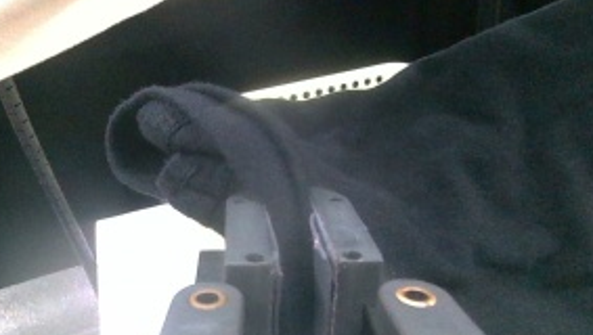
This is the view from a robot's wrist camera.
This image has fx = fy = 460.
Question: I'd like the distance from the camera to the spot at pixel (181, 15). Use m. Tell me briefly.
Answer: It's about 1.19 m away.

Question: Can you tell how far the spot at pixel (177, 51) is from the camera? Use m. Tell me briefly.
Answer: That's 1.21 m.

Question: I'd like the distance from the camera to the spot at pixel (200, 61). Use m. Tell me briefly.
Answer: Estimated at 1.25 m.

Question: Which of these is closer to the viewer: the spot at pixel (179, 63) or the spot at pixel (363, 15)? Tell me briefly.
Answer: The closer one is the spot at pixel (179, 63).

